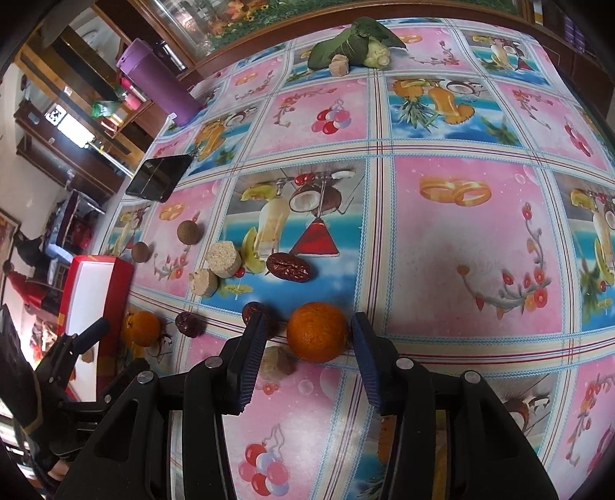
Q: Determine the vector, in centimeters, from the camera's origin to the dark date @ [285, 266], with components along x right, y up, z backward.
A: [-1.3, -0.6, -14.7]
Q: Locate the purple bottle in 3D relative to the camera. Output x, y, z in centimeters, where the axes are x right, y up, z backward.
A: [-25.9, 30.2, -31.1]
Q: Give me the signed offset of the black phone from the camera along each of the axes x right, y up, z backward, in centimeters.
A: [-22.7, 11.4, -29.0]
